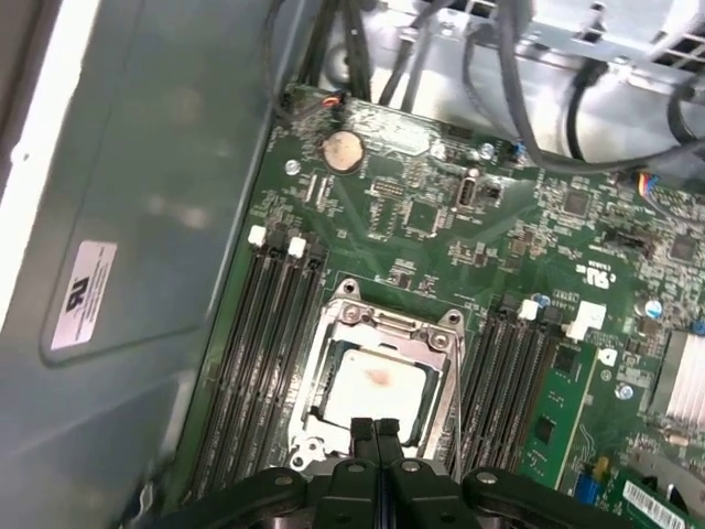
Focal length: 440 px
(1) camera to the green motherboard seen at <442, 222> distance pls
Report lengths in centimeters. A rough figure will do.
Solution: Its depth is about 23 cm.
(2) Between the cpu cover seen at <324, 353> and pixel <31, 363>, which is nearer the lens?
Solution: Closer: pixel <31, 363>
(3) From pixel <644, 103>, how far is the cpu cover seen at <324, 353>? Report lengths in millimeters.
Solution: The distance is about 220 mm.
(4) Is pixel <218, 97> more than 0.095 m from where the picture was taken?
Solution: yep
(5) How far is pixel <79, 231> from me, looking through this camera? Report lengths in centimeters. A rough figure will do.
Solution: It's 11 cm away.
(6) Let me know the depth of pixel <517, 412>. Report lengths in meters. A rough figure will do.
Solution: The depth is 0.22 m.
